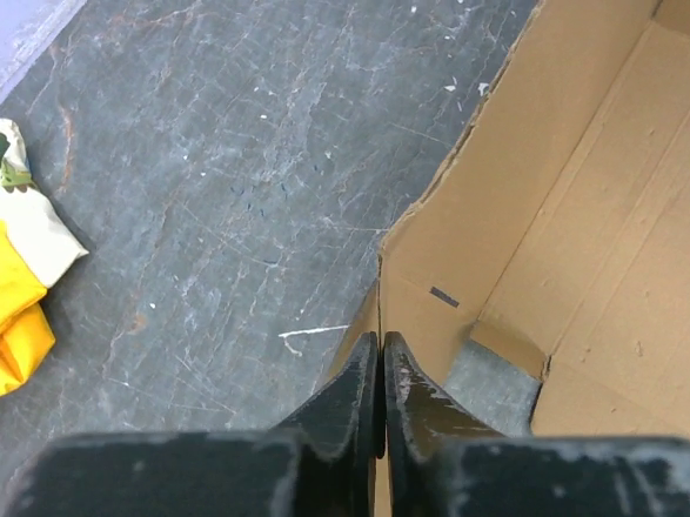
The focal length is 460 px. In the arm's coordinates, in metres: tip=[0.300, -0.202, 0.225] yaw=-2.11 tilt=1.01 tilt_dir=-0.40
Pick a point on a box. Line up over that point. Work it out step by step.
Box: at (576, 240)
Where the gripper would land: (436, 337)
Error right in the picture ≈ 0.104 m
Error up in the picture ≈ 0.070 m
Picture right, in the arm's axes = (cos(yaw), sin(yaw)) = (cos(-2.11), sin(-2.11)) = (-0.513, -0.858)
Picture up, in the arm's axes = (-sin(yaw), cos(yaw)) = (0.858, -0.513)
Move = error right × picture right + error up × picture up = 0.104 × (-0.513, -0.858) + 0.070 × (0.858, -0.513) = (0.007, -0.125) m
Target = tip + move = (0.300, -0.202) + (0.007, -0.125) = (0.307, -0.327) m
Length of the move = √(0.007² + (-0.125)²) = 0.125 m
Lined up before moving (within 0.02 m)? 0.125 ≥ 0.02, so no
